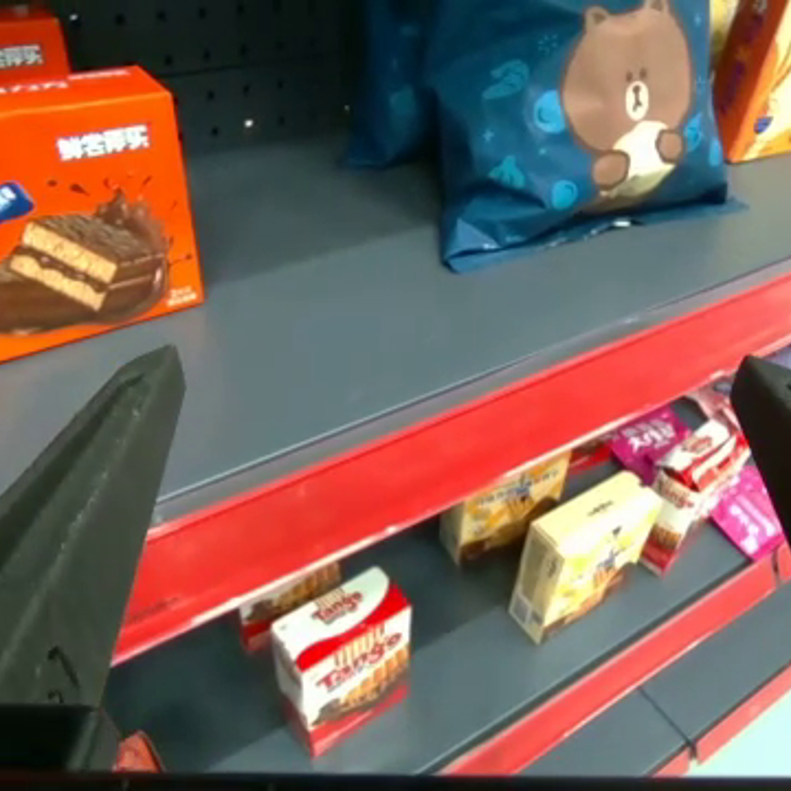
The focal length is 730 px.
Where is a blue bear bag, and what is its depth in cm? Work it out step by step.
Position in the image: (563, 78)
Endpoints: (440, 136), (710, 112)
Apparent size = sqrt((710 - 440)**2 + (136 - 112)**2) = 271 px
Physical size ~ 15.2 cm
Depth = focal length * physical size / apparent size = 730 * 15.2 / 271 = 40.9 cm
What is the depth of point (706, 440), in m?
0.727
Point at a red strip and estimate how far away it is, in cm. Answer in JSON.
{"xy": [535, 734], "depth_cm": 65.5}
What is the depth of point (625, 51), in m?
0.376
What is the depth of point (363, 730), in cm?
61.1
